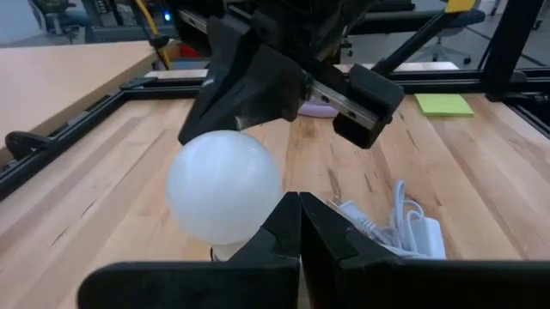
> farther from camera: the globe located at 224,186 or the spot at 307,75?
Probably the spot at 307,75.
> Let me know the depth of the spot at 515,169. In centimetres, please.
Its depth is about 33.7 centimetres.
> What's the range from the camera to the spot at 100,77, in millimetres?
Maybe 689 millimetres.
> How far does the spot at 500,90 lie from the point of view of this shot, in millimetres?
I'd estimate 494 millimetres.
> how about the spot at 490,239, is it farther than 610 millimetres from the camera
no
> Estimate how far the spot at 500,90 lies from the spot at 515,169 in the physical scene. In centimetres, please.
They're about 23.4 centimetres apart.
